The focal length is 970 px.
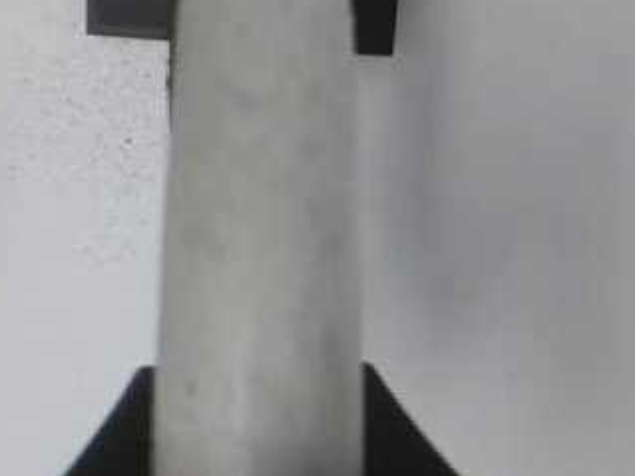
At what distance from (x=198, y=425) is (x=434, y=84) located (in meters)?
0.192

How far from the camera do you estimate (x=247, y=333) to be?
8.2 centimetres

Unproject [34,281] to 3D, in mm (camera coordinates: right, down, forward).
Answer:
(-80, 12, 272)

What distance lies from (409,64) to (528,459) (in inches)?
4.97

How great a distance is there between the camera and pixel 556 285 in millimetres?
282

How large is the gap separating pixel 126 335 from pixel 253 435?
0.205 metres

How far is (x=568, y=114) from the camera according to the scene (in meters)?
0.265

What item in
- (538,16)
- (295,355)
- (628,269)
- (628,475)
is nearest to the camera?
(295,355)

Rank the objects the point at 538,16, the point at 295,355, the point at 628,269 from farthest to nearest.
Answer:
the point at 628,269, the point at 538,16, the point at 295,355

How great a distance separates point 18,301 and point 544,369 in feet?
0.503

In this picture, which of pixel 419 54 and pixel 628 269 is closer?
pixel 419 54

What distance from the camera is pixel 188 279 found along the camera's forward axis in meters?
0.085

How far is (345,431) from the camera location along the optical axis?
0.085 metres

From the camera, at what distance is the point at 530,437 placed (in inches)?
11.71

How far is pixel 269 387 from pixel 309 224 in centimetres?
1.4

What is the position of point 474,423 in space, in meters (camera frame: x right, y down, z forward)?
(0.047, 0.055, 0.295)

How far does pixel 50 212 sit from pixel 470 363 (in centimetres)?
12.8

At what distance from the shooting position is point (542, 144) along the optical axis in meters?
0.268

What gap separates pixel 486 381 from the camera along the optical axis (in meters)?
0.291

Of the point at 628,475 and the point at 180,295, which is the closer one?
the point at 180,295

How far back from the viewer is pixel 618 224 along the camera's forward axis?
0.276 metres

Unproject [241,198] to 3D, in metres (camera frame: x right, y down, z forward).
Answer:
(-0.007, -0.003, 0.084)

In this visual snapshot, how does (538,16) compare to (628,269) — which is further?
(628,269)
